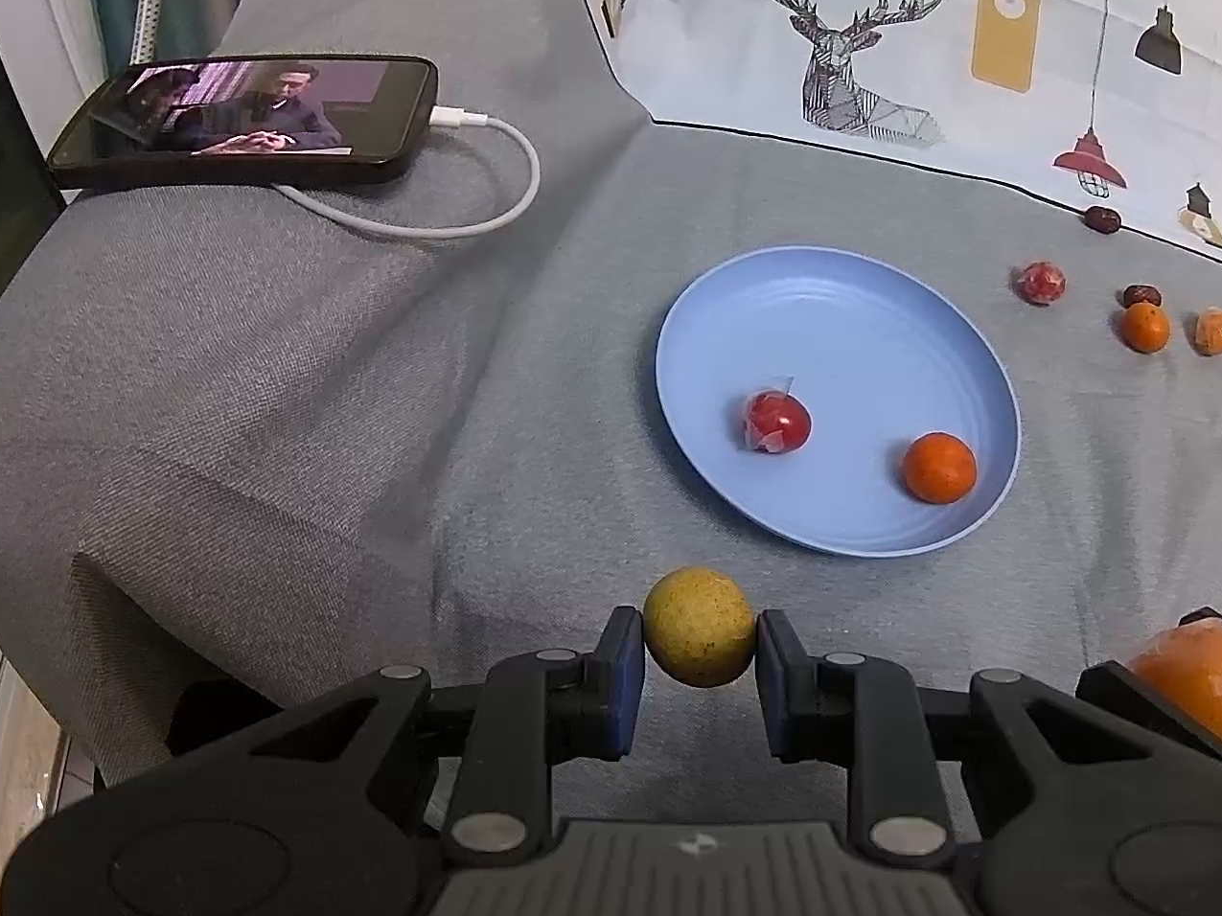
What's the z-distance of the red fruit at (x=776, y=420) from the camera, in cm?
34 centimetres
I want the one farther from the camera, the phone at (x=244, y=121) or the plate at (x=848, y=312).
the plate
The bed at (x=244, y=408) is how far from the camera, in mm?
169 millimetres
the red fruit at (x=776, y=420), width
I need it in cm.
3 centimetres
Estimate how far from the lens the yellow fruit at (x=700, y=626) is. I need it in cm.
14 centimetres
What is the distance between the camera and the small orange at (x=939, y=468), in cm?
34 centimetres
